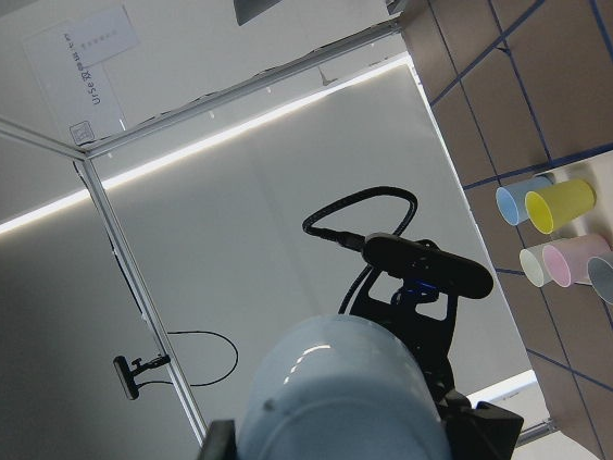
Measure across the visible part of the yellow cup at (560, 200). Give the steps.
Physical size ≈ 6.1 cm
Edge pixels: (554, 185), (568, 221)
Size in pixels = √((568 - 554)² + (221 - 185)²) = 39 px
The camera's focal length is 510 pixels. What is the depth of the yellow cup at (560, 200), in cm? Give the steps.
Depth = focal length × physical size / size in pixels = 510 × 6.1 / 39 = 79.8 cm
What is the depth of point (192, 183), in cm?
245.7
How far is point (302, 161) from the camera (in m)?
2.435
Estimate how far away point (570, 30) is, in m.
0.717
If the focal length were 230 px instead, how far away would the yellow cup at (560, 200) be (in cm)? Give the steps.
Depth = focal length × physical size / size in pixels = 230 × 6.1 / 39 = 36.0 cm
